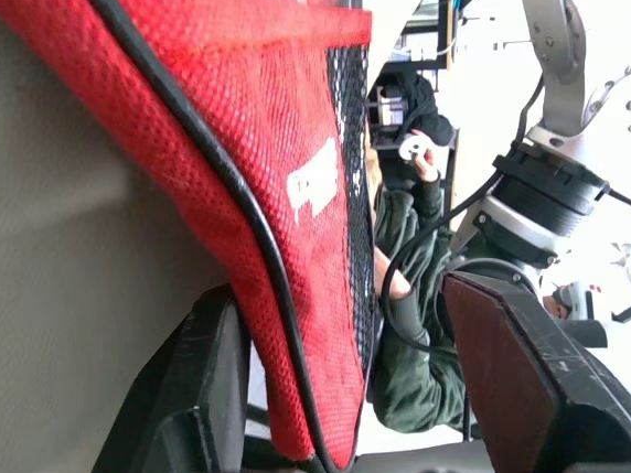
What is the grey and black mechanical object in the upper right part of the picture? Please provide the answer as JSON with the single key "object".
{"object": "robot arm"}
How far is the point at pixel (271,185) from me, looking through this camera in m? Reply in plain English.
About 0.073 metres.
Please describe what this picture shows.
A red mesh item with black edging is seen close up beside the dark fingers of a gripper, with a robot arm and a person in dark green clothing in the bright background.
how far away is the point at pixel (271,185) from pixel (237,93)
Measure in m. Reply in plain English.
About 0.016 metres apart.
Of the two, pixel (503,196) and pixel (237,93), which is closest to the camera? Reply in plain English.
Pixel (237,93) is closest.
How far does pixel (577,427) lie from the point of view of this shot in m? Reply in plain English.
0.062 metres.
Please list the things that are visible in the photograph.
A red mesh item with black trim, dark gripper fingers, a robot arm with a black cable, and a person in dark green clothing are visible.
